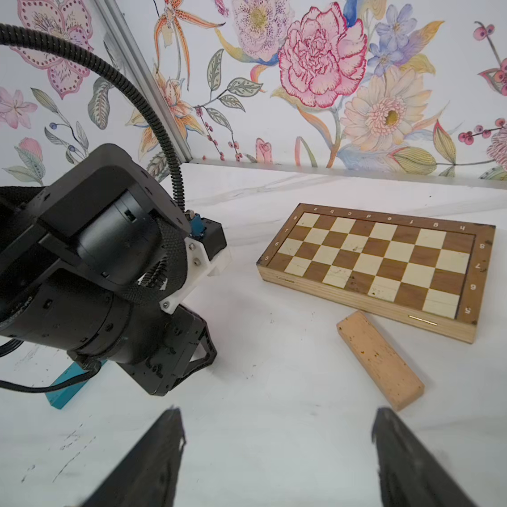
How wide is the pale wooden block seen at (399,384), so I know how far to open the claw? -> About 1.2 in.
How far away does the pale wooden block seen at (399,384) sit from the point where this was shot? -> Approximately 10.0 in.
